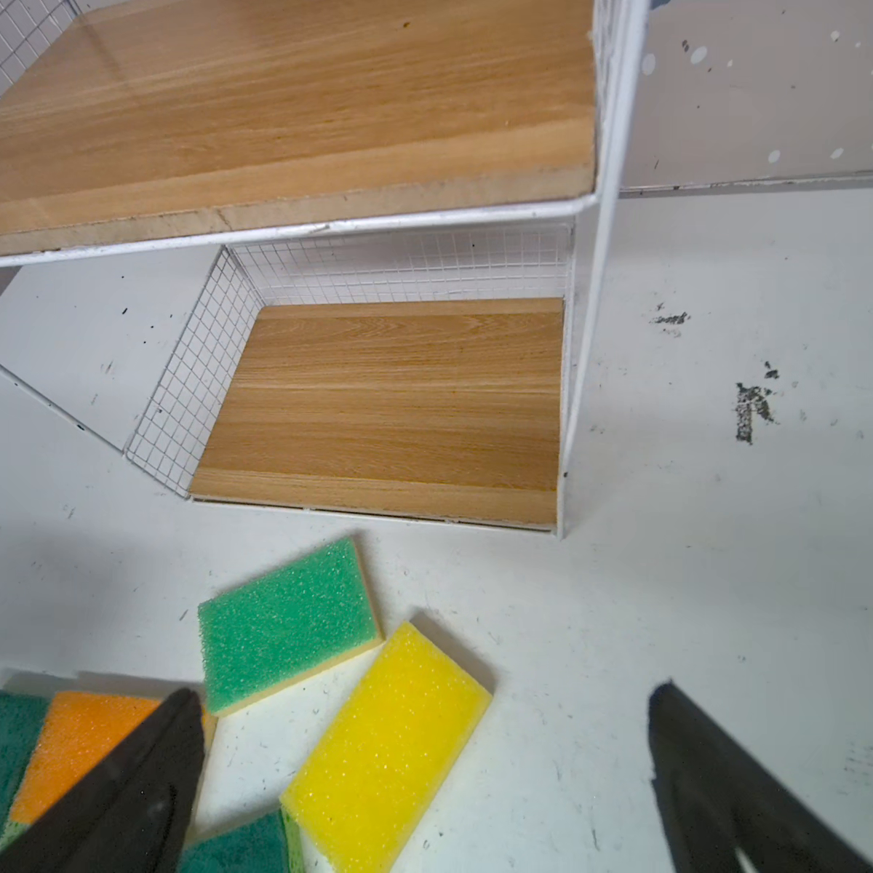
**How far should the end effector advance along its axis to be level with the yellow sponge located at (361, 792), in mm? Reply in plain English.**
The approach-axis offset between the TCP and the yellow sponge located at (361, 792) is 96 mm.

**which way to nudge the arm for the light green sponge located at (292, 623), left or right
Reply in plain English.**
To center on the light green sponge located at (292, 623), the arm must translate left.

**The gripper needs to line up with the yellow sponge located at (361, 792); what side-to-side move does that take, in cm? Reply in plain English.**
The sideways correction needed to align the end effector with the yellow sponge located at (361, 792) is 3.3 cm left.

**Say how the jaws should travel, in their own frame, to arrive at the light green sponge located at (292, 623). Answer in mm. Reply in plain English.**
In the end effector's own frame, reaching the light green sponge located at (292, 623) takes a move of 84 mm left, 166 mm down and 175 mm forward.

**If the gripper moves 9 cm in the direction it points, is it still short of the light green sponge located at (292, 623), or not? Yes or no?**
Yes

